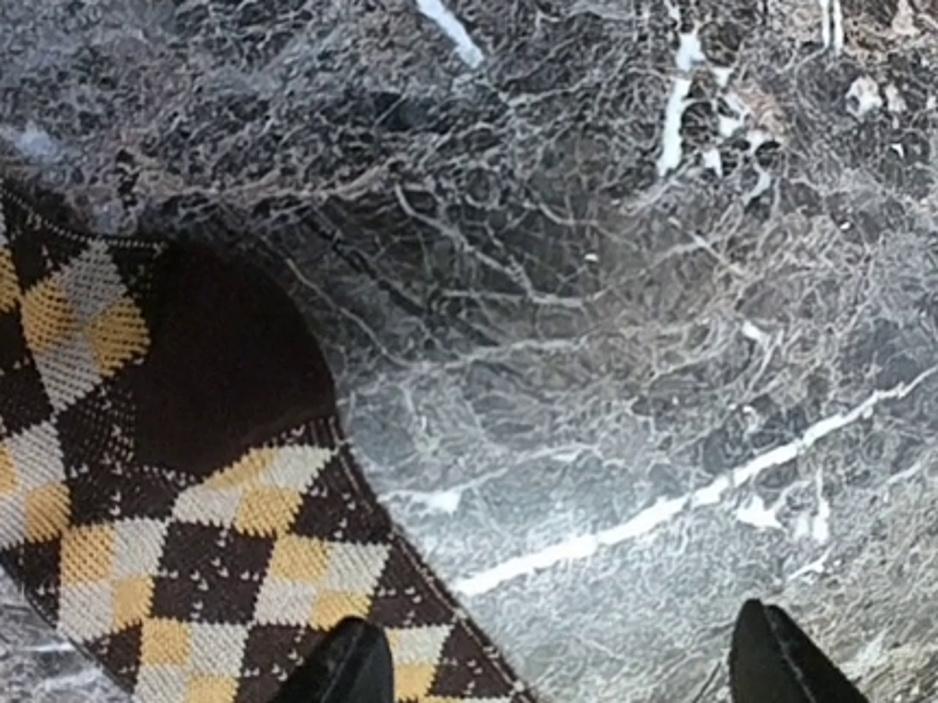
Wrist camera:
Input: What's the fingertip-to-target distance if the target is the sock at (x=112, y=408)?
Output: 4.0 in.
